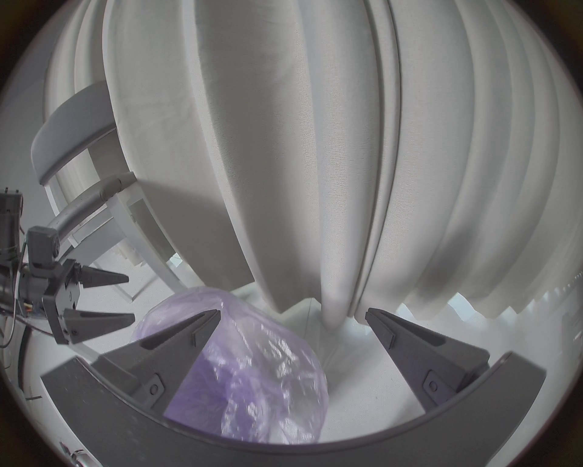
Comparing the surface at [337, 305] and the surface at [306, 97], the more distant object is the surface at [337, 305].
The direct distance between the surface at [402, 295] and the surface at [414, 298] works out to 144 mm.
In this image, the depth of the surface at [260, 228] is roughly 238 mm.
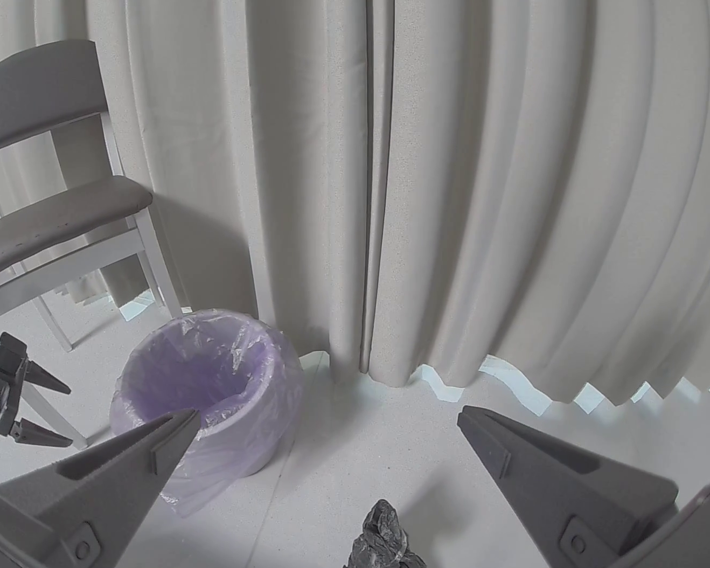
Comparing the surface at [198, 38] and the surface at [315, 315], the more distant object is the surface at [315, 315].
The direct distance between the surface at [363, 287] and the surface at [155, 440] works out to 408 mm.
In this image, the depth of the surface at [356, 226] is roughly 387 mm.
